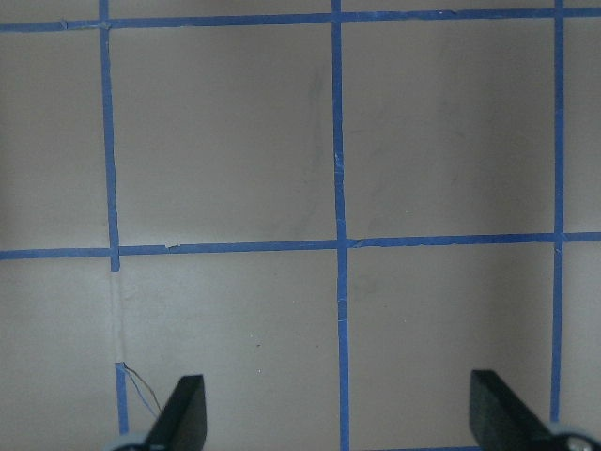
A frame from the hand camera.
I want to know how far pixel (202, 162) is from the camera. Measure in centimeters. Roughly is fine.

47 cm

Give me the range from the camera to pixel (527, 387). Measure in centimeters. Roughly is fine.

49 cm

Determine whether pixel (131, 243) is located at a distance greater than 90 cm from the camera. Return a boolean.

false

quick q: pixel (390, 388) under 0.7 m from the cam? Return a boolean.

true

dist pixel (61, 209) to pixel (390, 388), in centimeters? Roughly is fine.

41 cm

